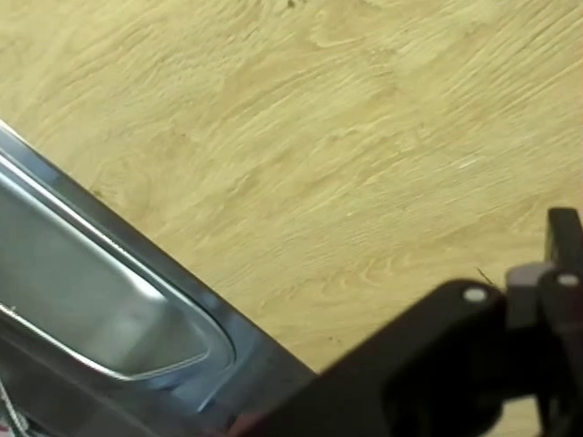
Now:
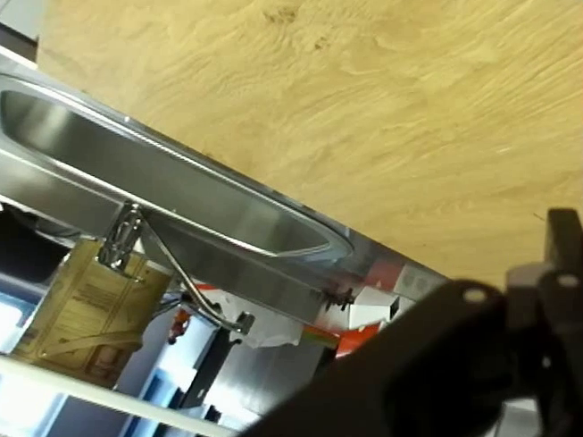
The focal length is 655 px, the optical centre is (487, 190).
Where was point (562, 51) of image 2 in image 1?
[569, 2]
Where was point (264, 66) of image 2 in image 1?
[217, 37]
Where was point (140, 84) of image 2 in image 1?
[48, 73]
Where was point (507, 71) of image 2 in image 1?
[501, 37]
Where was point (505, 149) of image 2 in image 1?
[471, 163]
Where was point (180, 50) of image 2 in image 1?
[119, 13]
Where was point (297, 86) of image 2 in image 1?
[248, 69]
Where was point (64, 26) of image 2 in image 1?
out of view
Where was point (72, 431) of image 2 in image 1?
out of view
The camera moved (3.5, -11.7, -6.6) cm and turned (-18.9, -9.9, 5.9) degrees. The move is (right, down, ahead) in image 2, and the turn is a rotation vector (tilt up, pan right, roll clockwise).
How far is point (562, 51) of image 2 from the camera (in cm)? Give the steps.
In image 1: (569, 2)
Lens distortion: small
Corrected for the turn = (569, 2) rotated by (18.9, 9.9, -5.9) degrees = (677, -298)
Parallax in y = -298 - 51 = -349 px
Pixels from centre = -298 - 190 = -488 px
Depth = (focal length * move down - pixels from centre * move ahead) / parallax = (655 * (-11.7) - (-488) * (-6.6)) / (-349) = (-7663.5 - 3220.8) / (-349) = -10884.3 / (-349) = 31.2 cm
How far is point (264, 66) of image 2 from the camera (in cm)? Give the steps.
In image 1: (217, 37)
Lens distortion: small
Corrected for the turn = (217, 37) rotated by (18.9, 9.9, -5.9) degrees = (289, -175)
Parallax in y = -175 - 66 = -241 px
Pixels from centre = -175 - 190 = -365 px
Depth = (focal length * move down - pixels from centre * move ahead) / parallax = (655 * (-11.7) - (-365) * (-6.6)) / (-241) = (-7663.5 - 2409) / (-241) = -10072.5 / (-241) = 41.8 cm
